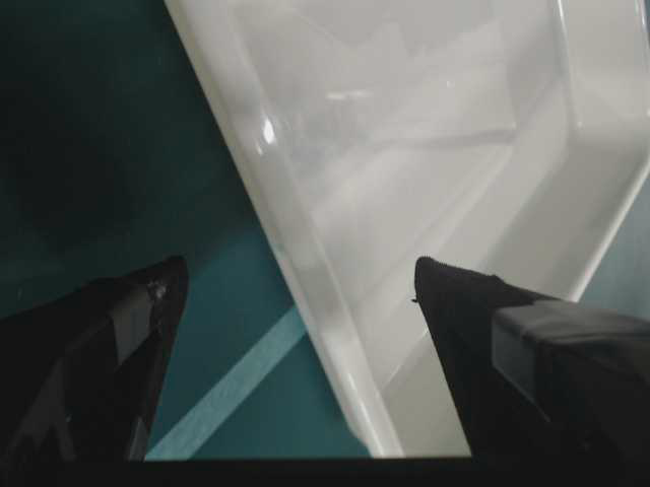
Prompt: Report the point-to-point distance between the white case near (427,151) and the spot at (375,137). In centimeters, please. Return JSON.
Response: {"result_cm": 3.6}

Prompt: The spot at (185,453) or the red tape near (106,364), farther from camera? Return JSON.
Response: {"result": null}

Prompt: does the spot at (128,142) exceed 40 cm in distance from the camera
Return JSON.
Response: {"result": false}

